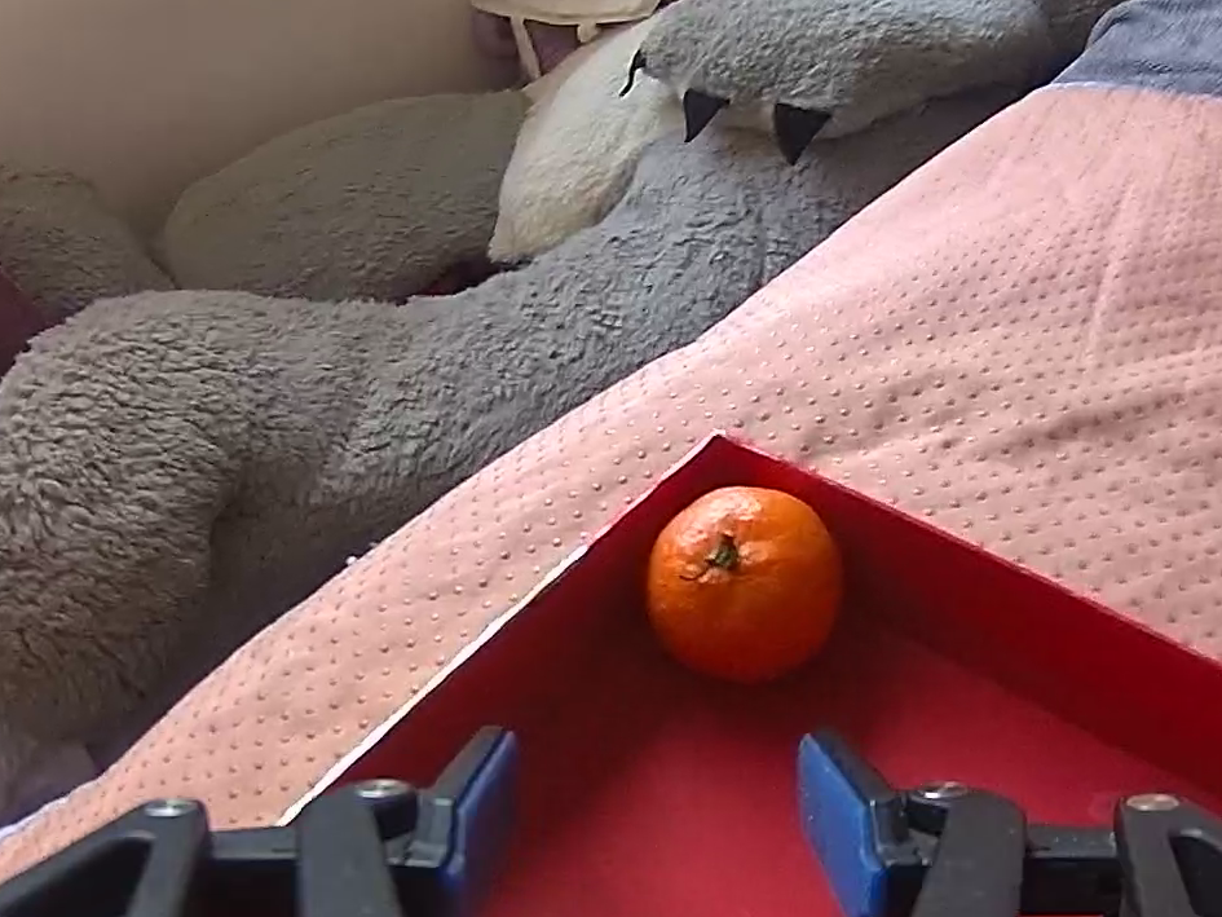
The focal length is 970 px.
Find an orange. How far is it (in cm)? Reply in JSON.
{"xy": [744, 582], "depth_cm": 18.3}
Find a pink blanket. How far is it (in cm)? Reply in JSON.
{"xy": [1157, 343], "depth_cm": 25.8}
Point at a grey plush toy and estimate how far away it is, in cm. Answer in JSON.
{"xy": [384, 366], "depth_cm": 66.6}
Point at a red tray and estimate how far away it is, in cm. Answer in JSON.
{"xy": [1098, 648], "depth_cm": 17.4}
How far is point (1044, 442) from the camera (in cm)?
24.0
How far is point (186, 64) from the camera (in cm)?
81.8
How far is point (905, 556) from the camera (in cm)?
19.5
